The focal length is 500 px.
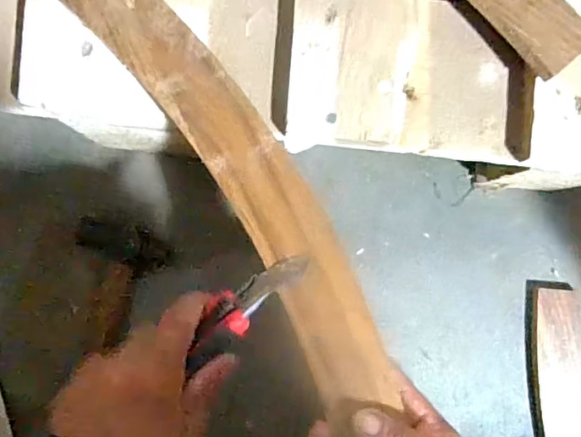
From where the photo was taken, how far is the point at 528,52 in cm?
34.2

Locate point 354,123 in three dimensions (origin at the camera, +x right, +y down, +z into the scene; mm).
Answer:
(46, -64, 345)

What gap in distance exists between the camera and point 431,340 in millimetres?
469

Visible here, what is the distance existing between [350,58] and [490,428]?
36.6 centimetres

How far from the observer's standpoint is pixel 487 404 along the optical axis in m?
0.46

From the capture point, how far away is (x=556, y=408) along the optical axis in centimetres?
45.2

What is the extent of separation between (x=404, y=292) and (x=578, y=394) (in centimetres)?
19.5

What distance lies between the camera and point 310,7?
35.3cm

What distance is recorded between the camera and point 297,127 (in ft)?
1.13

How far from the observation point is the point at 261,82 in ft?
1.19

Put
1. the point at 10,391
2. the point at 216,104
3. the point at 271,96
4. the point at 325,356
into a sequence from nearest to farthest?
the point at 325,356 < the point at 216,104 < the point at 271,96 < the point at 10,391

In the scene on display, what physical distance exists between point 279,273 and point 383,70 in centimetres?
16.0

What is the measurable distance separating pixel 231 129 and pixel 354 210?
0.637ft

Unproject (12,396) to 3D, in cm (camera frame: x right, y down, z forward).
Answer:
(-23.4, 15.3, 43.9)

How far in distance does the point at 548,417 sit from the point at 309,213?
341mm

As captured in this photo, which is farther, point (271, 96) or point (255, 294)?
point (271, 96)

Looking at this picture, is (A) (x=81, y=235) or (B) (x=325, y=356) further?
(A) (x=81, y=235)

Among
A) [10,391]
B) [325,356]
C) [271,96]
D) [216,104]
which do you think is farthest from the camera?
[10,391]

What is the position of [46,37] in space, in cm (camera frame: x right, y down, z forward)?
(-15.0, -11.1, 34.0)

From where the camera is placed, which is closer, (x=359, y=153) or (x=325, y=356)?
(x=325, y=356)

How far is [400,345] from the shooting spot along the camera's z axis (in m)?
0.47

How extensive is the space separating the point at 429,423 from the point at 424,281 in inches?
8.13

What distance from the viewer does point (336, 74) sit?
34.6 centimetres
